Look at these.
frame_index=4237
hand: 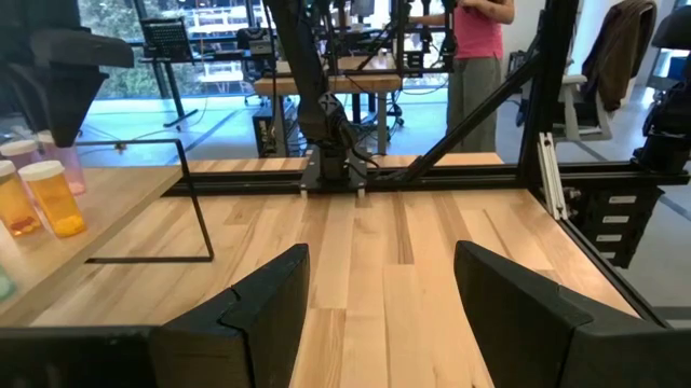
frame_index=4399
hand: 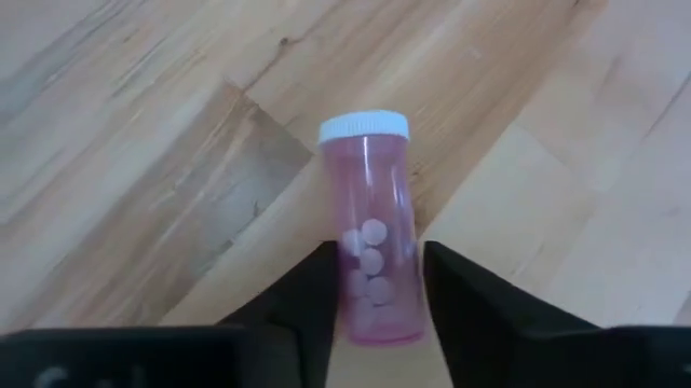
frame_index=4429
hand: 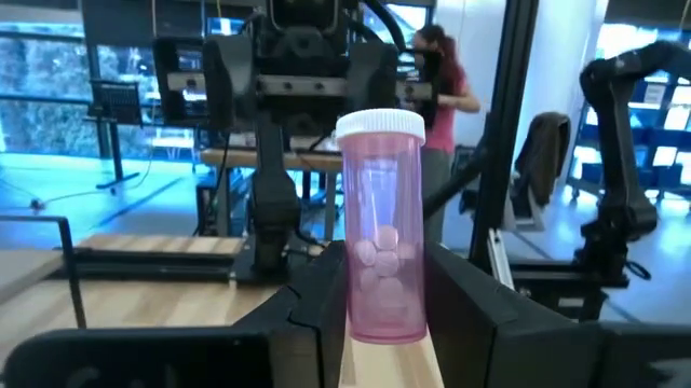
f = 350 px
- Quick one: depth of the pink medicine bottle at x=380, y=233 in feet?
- Around 0.3 feet
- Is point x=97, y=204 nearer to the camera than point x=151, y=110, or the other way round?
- Point x=97, y=204
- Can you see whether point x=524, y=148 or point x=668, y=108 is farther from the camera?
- Point x=668, y=108
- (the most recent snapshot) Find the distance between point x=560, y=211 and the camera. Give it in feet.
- Around 12.6 feet
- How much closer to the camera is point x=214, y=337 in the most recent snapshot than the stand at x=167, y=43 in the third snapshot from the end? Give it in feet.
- 12.1 feet
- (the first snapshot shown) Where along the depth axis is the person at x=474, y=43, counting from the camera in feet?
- Around 5.9 feet
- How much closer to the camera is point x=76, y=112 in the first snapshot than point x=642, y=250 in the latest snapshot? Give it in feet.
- 9.4 feet
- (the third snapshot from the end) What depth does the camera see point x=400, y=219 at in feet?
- Around 1.9 feet
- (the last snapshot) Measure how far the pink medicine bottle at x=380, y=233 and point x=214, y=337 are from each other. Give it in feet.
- Around 0.2 feet
